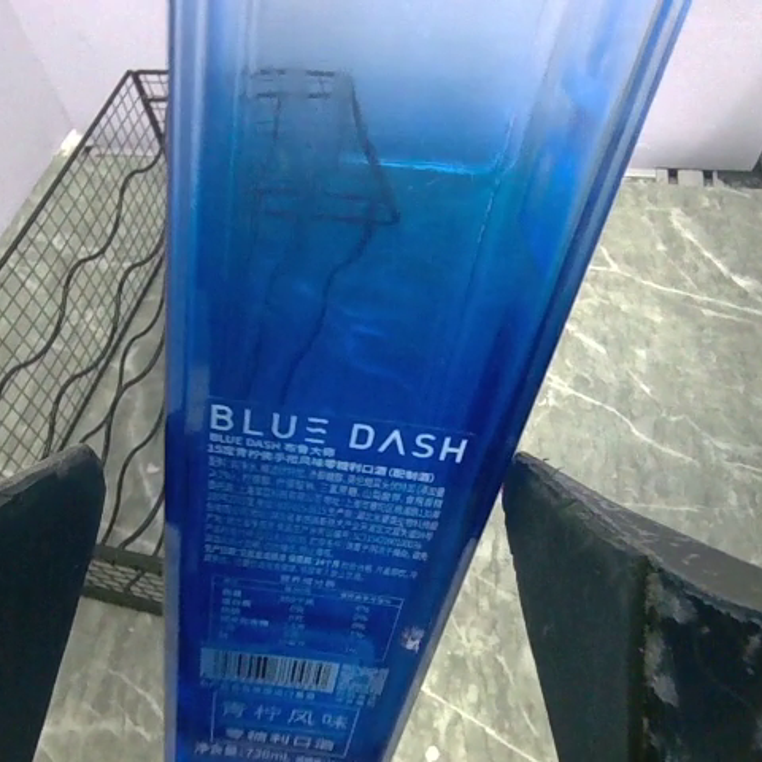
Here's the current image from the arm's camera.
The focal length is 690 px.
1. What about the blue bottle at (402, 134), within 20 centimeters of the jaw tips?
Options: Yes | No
Yes
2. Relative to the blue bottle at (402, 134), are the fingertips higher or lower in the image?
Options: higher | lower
lower
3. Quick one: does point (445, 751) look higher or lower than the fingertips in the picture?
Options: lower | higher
lower
